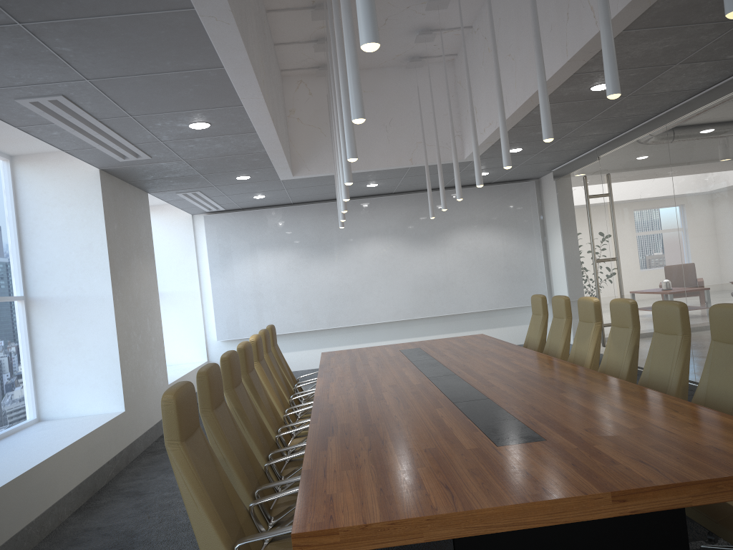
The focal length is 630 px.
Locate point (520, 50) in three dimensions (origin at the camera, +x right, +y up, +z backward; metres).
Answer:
(1.59, 2.32, -6.57)

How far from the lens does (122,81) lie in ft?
15.5

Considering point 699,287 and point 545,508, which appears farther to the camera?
point 699,287

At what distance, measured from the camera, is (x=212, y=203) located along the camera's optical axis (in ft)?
37.1

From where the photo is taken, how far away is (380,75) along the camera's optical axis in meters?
9.58

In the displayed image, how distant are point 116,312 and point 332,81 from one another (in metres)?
3.81

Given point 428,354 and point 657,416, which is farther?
point 428,354

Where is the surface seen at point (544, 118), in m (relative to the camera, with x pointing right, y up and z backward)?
(1.19, 1.05, -4.26)

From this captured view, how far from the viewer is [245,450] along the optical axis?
4189 mm

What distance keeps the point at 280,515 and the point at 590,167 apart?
8.38m

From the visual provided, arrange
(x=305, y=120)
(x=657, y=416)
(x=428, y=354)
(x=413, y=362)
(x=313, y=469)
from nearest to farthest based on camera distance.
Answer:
(x=313, y=469), (x=657, y=416), (x=413, y=362), (x=428, y=354), (x=305, y=120)

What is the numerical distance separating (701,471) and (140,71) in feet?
14.0

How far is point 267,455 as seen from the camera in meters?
4.61

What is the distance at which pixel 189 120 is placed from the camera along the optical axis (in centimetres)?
596

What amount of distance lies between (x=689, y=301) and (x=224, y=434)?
6.33 m

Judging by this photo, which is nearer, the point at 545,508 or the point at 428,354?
the point at 545,508

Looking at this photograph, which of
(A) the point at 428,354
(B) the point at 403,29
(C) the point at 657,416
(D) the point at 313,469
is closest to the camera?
(D) the point at 313,469

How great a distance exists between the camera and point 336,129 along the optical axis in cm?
620

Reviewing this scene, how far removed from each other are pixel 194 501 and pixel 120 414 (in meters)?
4.87

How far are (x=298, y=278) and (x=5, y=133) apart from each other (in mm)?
6537

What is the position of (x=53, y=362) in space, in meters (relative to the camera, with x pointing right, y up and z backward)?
(-3.70, -1.03, -7.50)

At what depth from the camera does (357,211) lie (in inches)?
493

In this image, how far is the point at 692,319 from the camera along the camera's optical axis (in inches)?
308
